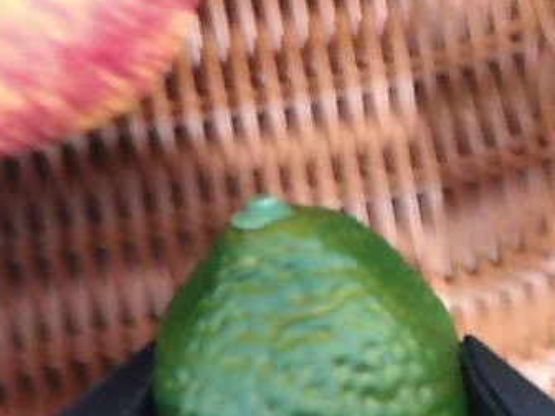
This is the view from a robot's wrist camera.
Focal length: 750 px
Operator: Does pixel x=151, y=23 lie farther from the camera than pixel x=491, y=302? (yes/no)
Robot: No.
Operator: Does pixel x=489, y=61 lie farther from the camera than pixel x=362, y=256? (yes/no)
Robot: Yes.
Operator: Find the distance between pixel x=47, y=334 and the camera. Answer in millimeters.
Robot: 156mm.
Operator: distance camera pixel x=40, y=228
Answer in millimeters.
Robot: 153mm.
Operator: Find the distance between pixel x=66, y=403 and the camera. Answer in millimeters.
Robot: 157mm.
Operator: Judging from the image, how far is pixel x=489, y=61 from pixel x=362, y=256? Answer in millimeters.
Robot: 65mm.
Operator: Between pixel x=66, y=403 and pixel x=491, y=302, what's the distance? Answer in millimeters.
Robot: 90mm.
